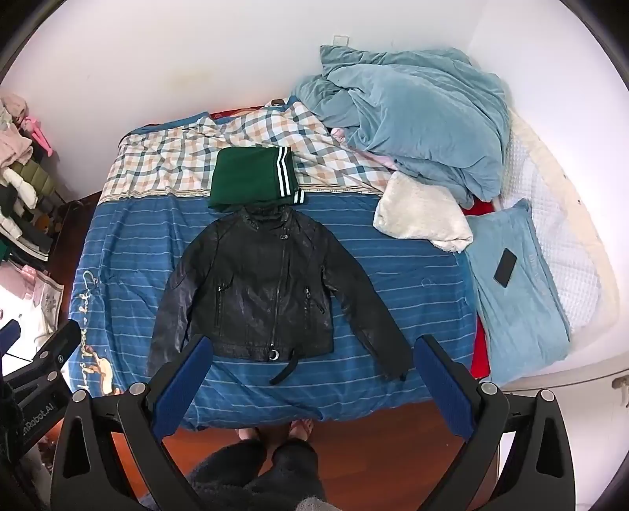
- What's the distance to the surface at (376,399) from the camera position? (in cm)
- Somewhere near 58.7 cm.
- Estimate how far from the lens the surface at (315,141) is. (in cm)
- Looks like 88.8 cm.
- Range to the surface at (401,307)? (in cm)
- It's about 68.5 cm away.
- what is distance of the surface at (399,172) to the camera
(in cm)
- About 80.9 cm.
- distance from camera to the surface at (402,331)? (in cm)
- Maybe 65.3 cm.
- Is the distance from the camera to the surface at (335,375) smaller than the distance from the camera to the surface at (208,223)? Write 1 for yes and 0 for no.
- 1
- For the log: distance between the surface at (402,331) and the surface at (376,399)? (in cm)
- Around 21.0 cm, point to point.
